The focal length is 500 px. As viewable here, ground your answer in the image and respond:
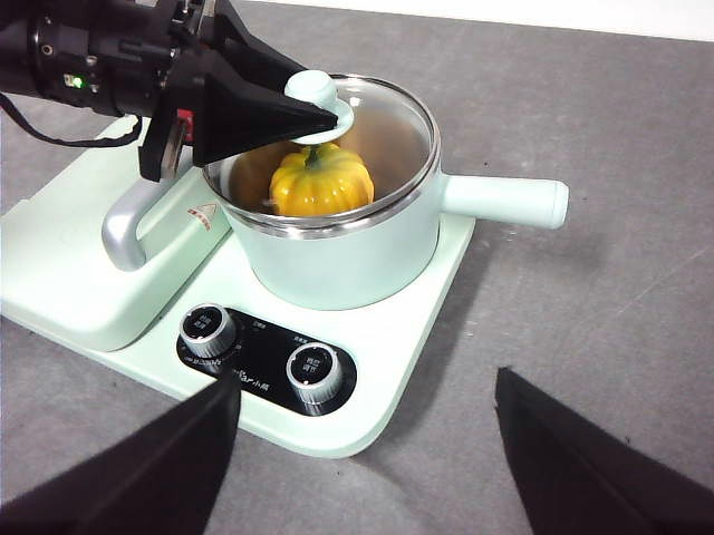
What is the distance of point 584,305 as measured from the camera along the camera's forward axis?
1.310 feet

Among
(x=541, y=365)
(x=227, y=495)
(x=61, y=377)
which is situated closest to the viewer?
(x=227, y=495)

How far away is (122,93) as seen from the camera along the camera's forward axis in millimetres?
271

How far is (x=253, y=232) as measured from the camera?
1.031 ft

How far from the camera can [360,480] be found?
33.4 centimetres

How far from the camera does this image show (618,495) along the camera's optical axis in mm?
71

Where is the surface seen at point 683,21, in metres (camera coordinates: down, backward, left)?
(-0.299, -0.612, -0.387)

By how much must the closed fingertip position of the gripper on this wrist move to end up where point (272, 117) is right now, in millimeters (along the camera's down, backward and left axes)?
(-113, -161, 54)

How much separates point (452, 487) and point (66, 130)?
62.7cm

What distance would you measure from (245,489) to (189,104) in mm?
247

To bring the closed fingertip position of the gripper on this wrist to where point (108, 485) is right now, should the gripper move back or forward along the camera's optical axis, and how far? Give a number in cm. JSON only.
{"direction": "back", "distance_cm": 4.8}

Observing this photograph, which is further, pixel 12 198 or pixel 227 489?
pixel 12 198

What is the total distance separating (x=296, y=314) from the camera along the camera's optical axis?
1.173 feet

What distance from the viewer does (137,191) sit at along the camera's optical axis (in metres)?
0.350

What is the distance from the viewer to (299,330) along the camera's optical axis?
0.349 metres

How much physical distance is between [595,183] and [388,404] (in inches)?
12.44

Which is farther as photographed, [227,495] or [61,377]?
[61,377]

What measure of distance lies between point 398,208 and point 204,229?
169 mm

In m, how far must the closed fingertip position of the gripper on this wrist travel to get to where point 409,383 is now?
0.259

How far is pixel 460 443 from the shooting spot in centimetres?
34.2

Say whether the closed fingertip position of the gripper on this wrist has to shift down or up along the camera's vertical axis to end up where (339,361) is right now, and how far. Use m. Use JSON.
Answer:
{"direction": "down", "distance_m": 0.033}

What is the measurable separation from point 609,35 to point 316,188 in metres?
0.505

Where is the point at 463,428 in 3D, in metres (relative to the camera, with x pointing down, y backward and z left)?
(0.113, -0.348, -0.067)

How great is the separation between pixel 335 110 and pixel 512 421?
9.79 inches

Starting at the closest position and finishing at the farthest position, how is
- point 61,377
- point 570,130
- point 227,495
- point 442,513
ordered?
point 442,513 → point 227,495 → point 61,377 → point 570,130

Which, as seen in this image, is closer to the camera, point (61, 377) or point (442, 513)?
point (442, 513)

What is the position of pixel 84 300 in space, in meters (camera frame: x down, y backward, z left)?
(0.024, -0.344, 0.192)
